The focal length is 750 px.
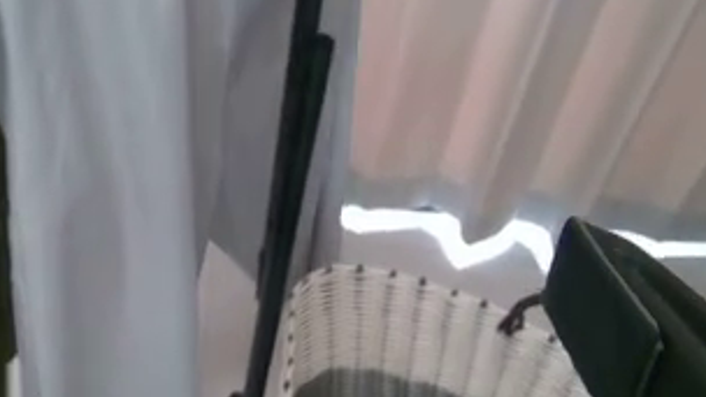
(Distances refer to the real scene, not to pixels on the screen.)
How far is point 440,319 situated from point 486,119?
2.497 ft

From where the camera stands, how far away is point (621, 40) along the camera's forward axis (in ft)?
4.683

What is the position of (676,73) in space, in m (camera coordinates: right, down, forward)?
(0.567, -0.221, 1.494)

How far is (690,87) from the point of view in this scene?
5.011ft

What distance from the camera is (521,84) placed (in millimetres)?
1454

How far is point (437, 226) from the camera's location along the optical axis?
1670 millimetres

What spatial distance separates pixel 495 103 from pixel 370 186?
30.1 cm

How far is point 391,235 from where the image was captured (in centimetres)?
162.8

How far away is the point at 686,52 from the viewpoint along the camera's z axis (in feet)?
4.811

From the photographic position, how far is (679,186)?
5.583 ft

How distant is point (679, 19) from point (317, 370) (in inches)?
35.22

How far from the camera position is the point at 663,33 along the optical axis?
1.399 metres

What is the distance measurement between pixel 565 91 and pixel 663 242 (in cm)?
49.8

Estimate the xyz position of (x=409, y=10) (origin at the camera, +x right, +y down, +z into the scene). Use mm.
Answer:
(88, -328, 1386)

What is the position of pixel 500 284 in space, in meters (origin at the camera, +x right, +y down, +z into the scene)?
(0.285, 0.176, 1.582)

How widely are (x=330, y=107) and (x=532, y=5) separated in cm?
80.3

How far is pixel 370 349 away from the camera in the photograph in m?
0.899

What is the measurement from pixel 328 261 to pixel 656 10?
0.837 metres
